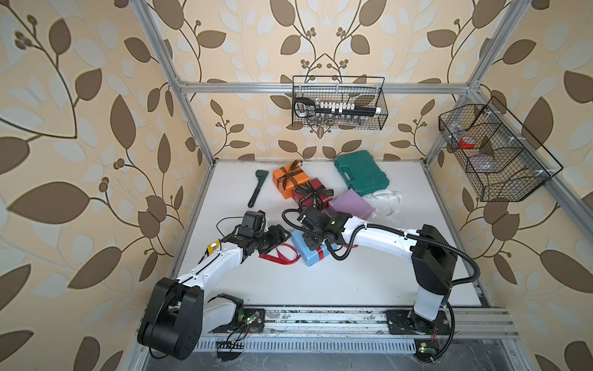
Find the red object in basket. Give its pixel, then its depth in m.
(466, 142), 0.818 m
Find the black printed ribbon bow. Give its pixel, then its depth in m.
(302, 189), 0.999 m
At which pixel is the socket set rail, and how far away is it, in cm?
(303, 107), 85.9 cm
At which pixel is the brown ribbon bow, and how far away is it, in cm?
(294, 170), 108.5 cm
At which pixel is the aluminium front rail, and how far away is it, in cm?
(301, 323), 76.2 cm
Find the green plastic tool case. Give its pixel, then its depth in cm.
(359, 170), 112.8 cm
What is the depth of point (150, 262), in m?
0.802
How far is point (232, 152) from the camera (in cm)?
122.2
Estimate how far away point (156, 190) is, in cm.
83.4
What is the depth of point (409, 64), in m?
0.871
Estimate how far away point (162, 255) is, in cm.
87.6
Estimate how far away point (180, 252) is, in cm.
96.3
